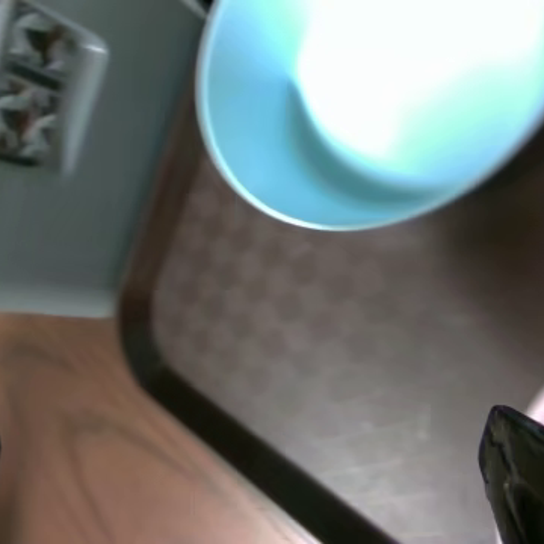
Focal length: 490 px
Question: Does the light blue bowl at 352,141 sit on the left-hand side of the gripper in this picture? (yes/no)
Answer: No

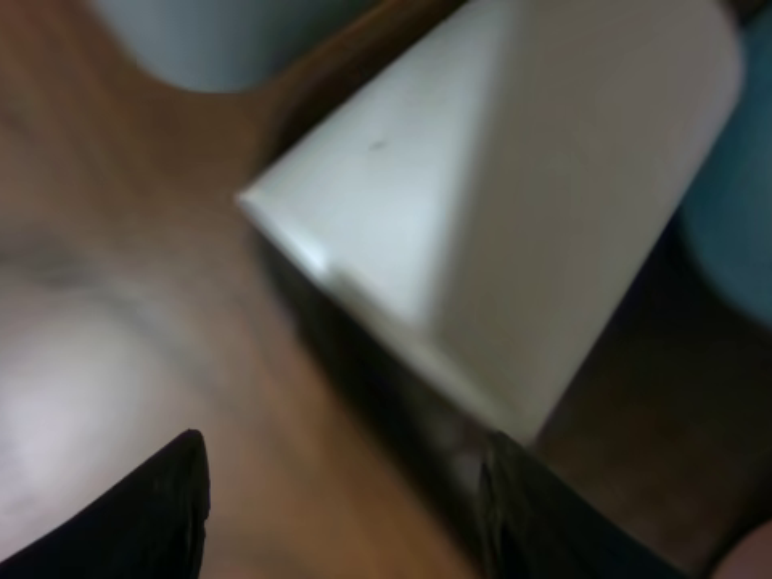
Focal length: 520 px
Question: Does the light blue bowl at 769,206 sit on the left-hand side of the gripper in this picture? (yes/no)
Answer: No

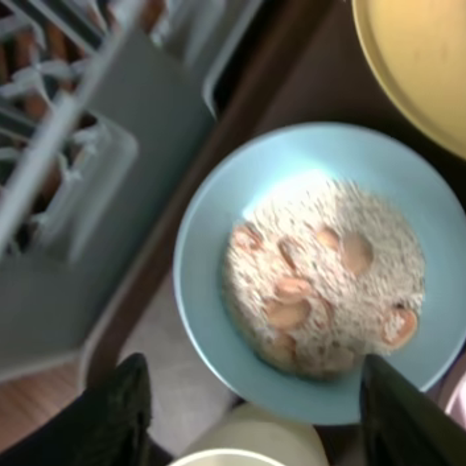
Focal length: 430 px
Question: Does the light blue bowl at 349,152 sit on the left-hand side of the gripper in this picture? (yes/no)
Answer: No

